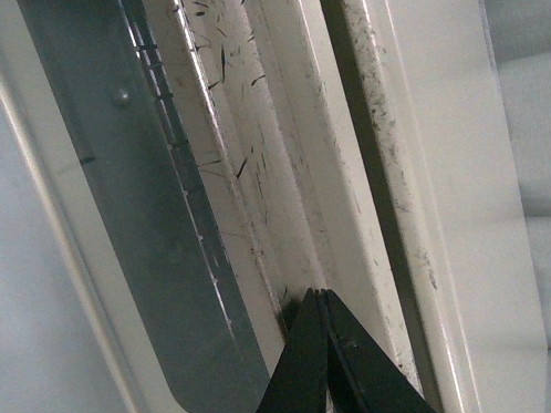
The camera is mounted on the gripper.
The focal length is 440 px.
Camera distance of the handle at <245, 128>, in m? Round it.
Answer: 0.09 m.
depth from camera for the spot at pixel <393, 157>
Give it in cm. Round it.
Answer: 10 cm.
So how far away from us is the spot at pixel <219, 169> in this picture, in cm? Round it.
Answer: 9 cm.
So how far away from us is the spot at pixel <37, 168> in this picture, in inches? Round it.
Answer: 8 in.
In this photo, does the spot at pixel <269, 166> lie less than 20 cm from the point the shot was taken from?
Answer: Yep.
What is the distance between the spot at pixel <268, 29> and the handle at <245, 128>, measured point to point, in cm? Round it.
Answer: 2 cm.
